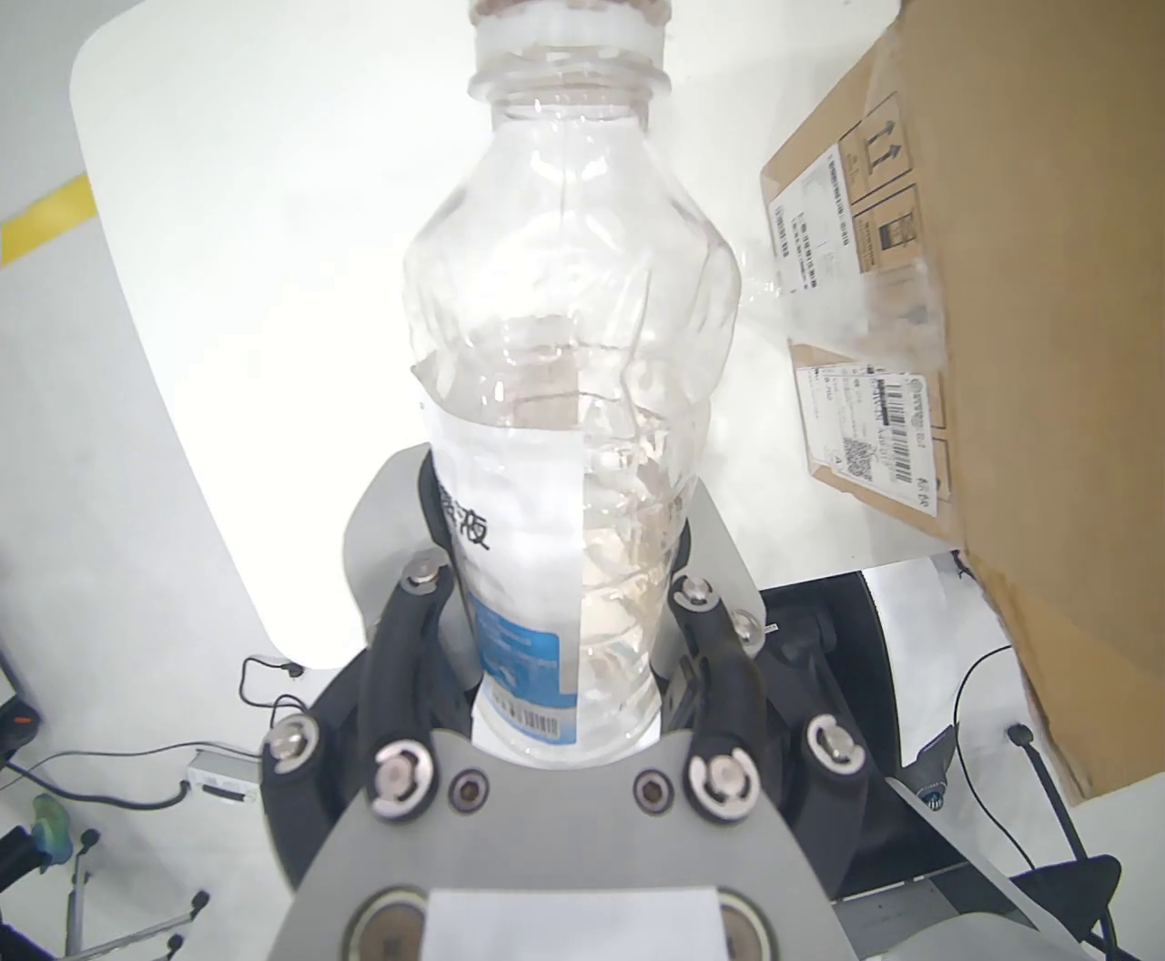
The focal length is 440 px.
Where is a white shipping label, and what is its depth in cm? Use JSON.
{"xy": [811, 218], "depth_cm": 25.5}
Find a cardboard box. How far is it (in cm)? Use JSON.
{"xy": [904, 248], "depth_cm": 18.8}
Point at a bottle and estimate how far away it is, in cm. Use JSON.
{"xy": [580, 238], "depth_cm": 6.8}
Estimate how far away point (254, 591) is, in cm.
41.3
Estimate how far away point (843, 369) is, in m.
0.27
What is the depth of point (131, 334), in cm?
105.5
